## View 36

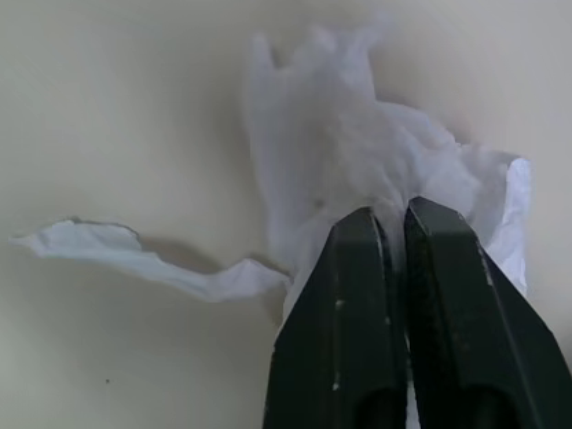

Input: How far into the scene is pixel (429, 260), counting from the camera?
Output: About 6.9 centimetres
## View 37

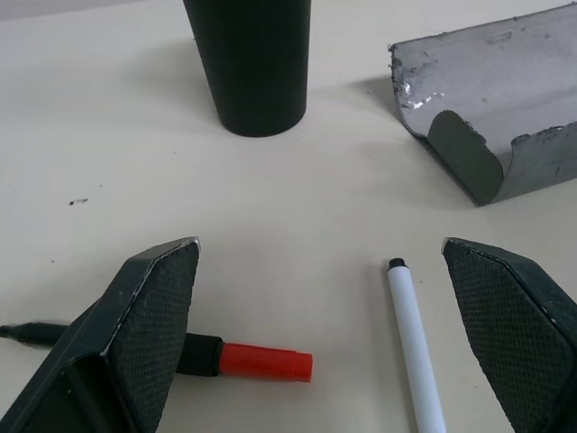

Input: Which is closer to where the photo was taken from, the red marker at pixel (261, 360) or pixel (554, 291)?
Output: Pixel (554, 291)
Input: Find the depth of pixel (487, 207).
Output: About 17.2 centimetres
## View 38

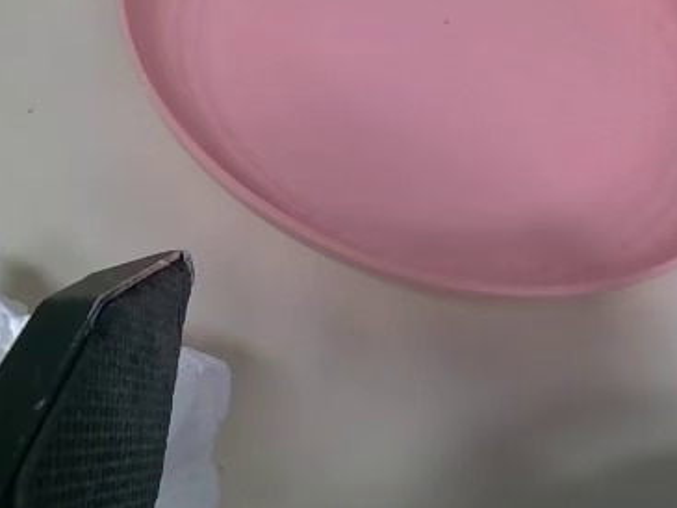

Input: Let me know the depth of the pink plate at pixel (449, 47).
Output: About 23.8 centimetres
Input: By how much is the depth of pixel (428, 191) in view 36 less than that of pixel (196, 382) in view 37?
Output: 2.2 centimetres
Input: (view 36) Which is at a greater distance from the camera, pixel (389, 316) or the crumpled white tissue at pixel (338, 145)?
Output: The crumpled white tissue at pixel (338, 145)
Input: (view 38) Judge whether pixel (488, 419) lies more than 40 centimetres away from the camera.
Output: No
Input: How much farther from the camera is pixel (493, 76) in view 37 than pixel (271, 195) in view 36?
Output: 11.6 centimetres
